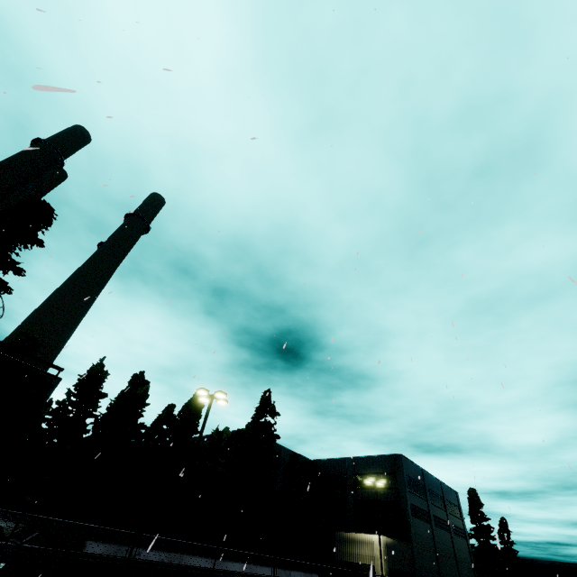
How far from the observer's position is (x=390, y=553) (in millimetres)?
31359

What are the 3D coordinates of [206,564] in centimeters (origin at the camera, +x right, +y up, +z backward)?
(-267, -895, -934)

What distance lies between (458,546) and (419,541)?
52.1 feet

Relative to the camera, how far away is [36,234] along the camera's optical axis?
60.9 ft

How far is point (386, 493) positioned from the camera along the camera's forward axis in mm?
40094

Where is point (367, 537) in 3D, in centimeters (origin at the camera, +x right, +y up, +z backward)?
(867, -2741, -3172)

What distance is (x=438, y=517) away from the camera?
4419cm

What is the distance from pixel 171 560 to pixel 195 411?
26455 millimetres

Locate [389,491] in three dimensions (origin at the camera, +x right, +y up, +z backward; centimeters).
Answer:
(1404, -2814, -3994)

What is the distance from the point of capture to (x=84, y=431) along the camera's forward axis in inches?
1291

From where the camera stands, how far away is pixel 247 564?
10438 mm

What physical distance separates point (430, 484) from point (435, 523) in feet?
16.5

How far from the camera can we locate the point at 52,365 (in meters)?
8.47

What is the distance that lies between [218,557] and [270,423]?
18.3 m

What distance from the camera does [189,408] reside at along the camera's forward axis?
1339 inches

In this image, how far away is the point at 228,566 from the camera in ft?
32.3
